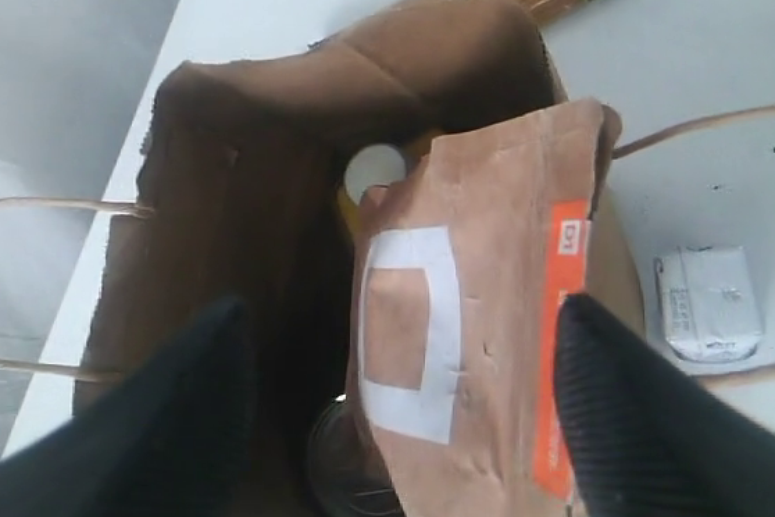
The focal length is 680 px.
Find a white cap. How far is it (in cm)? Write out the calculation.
Pixel: (371, 170)
Endpoints: (343, 186), (402, 153)
Apparent size = √((402 - 343)² + (186 - 153)²) = 68 px
True size ≈ 3.6 cm
Distance = focal length × true size / apparent size = 680 × 3.6 / 68 = 36.0 cm
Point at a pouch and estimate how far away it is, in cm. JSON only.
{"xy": [486, 375], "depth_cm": 20.5}
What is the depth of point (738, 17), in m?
0.479
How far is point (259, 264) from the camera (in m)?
0.377
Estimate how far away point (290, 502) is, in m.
0.355
